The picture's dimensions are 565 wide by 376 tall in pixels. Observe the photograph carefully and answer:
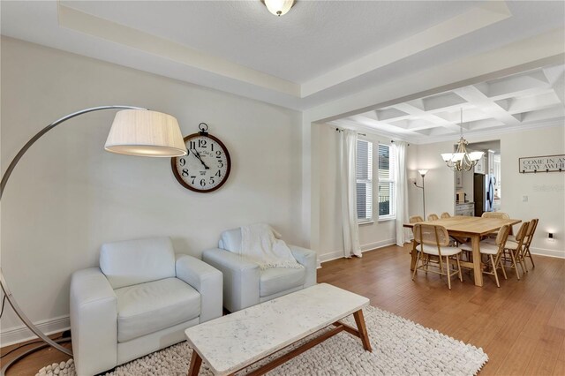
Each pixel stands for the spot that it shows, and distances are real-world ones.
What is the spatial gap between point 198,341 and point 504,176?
653cm

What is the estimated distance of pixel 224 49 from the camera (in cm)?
269

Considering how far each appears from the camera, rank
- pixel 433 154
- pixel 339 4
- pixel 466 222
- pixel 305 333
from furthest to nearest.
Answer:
pixel 433 154
pixel 466 222
pixel 339 4
pixel 305 333

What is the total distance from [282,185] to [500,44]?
2.80 meters

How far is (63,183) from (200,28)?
1.83 m

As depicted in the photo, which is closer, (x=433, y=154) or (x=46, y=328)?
(x=46, y=328)

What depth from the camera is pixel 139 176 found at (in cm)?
278

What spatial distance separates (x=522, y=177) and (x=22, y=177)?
24.8 feet

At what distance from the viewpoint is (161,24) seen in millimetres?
2291

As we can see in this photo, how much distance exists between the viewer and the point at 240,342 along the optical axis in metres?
1.55

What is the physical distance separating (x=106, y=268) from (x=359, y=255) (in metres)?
4.02

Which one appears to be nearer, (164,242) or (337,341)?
(337,341)

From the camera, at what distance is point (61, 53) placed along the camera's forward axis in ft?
7.86

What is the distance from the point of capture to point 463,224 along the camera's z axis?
13.4 feet

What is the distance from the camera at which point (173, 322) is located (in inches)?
82.6

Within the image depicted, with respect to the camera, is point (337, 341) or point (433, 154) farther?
point (433, 154)

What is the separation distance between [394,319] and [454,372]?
0.75 m

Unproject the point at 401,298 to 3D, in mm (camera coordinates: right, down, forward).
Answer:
(1390, 1297, 3141)

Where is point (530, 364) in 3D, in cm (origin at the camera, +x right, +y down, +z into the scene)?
(182, 130, 197)

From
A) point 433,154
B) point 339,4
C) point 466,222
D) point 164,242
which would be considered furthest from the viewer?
point 433,154

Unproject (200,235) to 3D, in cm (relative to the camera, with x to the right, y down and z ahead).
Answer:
(-97, 56, 320)

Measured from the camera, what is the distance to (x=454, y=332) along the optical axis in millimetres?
2400

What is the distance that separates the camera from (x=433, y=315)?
2.72m
